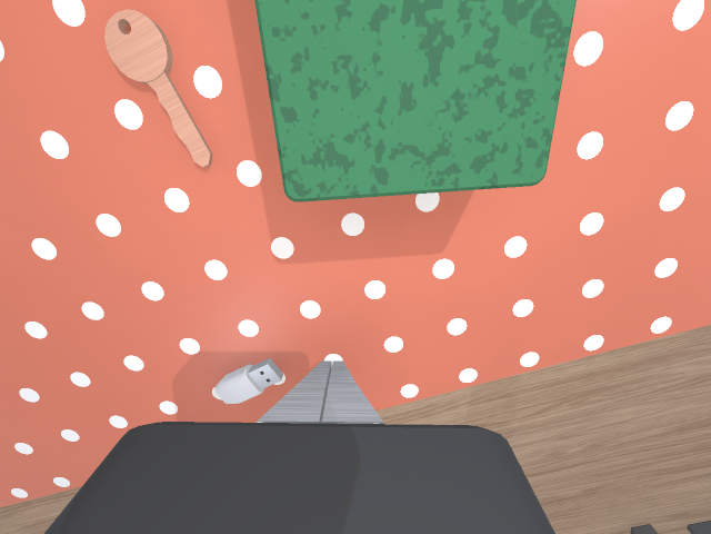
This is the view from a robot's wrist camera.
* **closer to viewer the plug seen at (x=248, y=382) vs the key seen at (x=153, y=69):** The key
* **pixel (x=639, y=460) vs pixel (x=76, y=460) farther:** Pixel (x=639, y=460)
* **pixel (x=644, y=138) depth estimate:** 4.2 inches
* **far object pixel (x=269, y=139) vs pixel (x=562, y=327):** Pixel (x=562, y=327)
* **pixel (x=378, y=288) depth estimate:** 5.0 inches
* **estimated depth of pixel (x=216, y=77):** 3.8 inches
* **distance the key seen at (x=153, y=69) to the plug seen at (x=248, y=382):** 5.1 inches
